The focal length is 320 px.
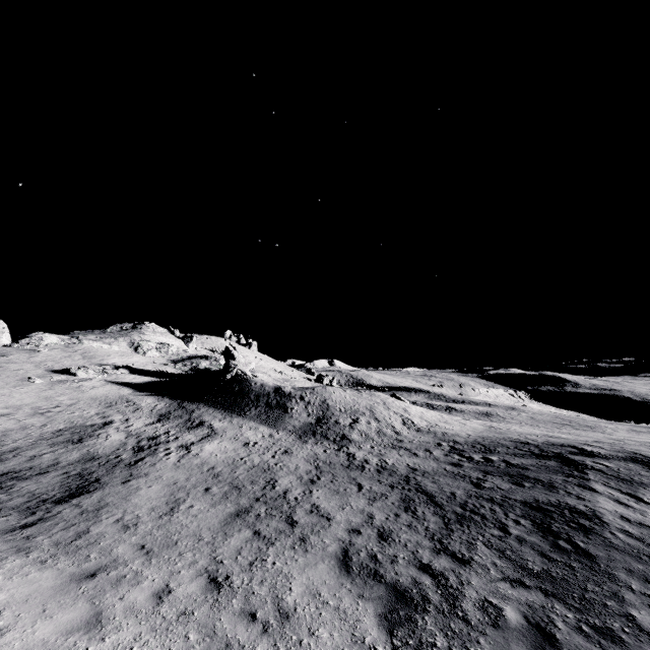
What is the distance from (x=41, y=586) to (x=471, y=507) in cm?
1161

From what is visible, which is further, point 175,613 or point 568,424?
point 568,424

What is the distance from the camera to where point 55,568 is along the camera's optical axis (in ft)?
24.2

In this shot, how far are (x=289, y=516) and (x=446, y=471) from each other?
26.2ft

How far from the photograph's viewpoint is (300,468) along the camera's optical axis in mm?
15359

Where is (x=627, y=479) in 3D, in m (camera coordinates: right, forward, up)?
(11.68, 12.56, -5.99)

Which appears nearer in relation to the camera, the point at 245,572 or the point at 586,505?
the point at 245,572

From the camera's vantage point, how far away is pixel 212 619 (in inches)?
238

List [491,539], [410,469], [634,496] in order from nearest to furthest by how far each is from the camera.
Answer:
[491,539]
[634,496]
[410,469]

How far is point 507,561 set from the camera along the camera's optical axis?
8016 millimetres

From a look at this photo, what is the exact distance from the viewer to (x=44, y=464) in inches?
584

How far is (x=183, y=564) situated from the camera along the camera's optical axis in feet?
25.5

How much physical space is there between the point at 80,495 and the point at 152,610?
7.86 m

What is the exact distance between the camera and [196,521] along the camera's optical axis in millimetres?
10008

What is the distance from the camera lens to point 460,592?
690 cm

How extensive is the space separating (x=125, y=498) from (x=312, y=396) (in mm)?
18353

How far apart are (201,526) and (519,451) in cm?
1615

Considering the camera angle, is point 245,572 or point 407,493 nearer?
point 245,572

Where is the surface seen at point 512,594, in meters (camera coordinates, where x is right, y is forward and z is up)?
(3.94, 6.83, -5.67)

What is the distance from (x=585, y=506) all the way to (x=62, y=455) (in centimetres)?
2205

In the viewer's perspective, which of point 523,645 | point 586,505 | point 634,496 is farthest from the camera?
point 634,496

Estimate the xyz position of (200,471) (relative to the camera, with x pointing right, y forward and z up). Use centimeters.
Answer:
(-556, 1452, -656)

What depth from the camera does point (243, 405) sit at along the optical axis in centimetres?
2688
